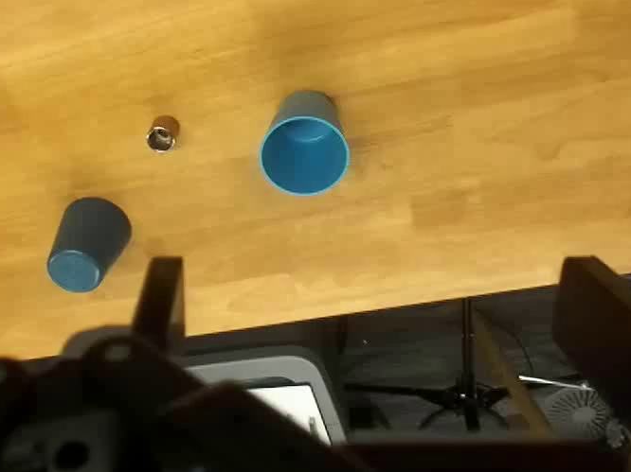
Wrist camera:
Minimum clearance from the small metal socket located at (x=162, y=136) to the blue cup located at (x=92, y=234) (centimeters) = 12.3 centimetres
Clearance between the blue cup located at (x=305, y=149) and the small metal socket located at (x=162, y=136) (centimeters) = 7.9 centimetres
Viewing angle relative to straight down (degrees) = 35°
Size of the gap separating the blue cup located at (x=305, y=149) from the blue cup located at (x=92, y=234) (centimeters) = 18.6 centimetres
